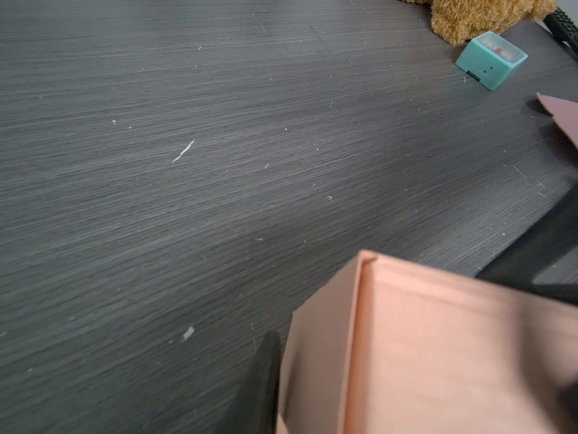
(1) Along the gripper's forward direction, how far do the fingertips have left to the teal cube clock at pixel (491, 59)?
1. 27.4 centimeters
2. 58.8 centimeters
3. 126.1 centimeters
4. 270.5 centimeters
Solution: 1
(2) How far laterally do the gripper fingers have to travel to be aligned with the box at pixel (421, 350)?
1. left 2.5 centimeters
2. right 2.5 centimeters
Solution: 2
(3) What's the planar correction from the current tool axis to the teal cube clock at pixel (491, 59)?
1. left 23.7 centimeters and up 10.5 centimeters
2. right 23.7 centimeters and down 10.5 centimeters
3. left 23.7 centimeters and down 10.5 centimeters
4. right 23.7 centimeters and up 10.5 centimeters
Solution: 4
